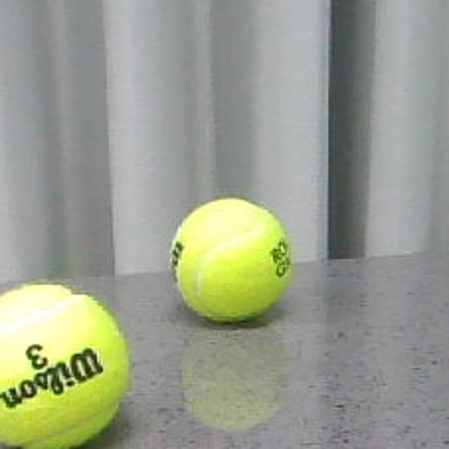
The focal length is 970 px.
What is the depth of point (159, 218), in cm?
66.8
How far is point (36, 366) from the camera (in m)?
0.37
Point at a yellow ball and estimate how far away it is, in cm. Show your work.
Position in the image: (44, 368)
Opposite edges: (20, 448), (69, 291)
Span in pixels = sqrt((69 - 20)**2 + (448 - 291)**2) = 164 px
Physical span ~ 6.5 cm
Distance = focal length * physical span / span in pixels = 970 * 6.5 / 164 = 38.4 cm
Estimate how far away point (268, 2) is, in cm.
63.2
